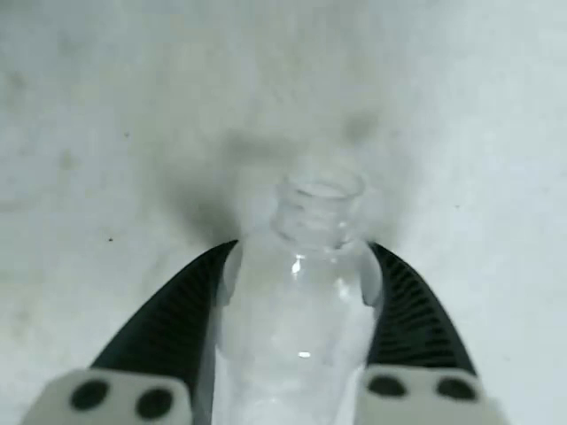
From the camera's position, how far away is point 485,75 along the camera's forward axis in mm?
111

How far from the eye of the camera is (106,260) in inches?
5.47

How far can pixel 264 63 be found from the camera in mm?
109

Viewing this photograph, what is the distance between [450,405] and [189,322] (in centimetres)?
6.0

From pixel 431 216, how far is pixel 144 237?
95 millimetres

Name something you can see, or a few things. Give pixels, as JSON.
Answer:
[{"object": "open-necked bottle", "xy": [297, 320]}]

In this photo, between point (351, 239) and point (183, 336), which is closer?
point (183, 336)

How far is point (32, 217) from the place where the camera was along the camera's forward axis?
0.434 feet

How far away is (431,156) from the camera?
121 mm

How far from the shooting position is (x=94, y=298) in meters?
0.146

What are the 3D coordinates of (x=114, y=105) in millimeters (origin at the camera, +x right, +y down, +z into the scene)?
(-50, -31, 115)

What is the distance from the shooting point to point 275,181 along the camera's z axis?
125mm

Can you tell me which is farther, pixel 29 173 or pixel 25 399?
pixel 25 399

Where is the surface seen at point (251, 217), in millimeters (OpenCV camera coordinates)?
(-13, 1, 131)

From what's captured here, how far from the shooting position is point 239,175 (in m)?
0.124

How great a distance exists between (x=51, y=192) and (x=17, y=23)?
0.163ft

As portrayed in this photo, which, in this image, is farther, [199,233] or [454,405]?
[199,233]
